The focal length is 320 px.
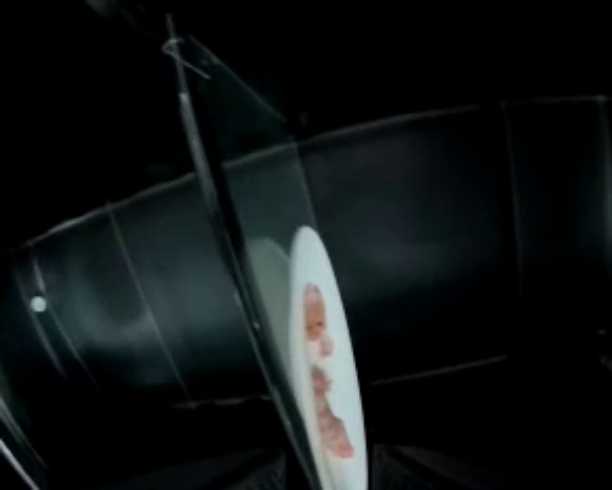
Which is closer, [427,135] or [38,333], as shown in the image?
[427,135]

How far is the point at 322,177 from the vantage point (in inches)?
12.34

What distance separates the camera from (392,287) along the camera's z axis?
0.325 metres

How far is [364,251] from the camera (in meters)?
0.322

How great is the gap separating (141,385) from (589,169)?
24.58 inches

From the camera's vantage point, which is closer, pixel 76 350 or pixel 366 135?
pixel 366 135

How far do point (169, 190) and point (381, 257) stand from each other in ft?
0.783

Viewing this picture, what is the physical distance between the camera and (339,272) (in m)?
0.331

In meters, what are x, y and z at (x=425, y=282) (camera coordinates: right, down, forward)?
(0.126, 0.038, 0.319)

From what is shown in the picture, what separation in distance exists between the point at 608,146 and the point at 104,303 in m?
0.633

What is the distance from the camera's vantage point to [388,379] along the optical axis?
34.6cm

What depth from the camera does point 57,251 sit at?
379 mm

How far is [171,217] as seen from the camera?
345 millimetres

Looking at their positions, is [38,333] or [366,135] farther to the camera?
[38,333]

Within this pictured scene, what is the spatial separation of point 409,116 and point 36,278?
1.721 ft

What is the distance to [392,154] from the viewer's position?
0.984 ft

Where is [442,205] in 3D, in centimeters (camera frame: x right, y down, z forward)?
(13.5, -4.3, 30.2)

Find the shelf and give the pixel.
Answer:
(213, 179)
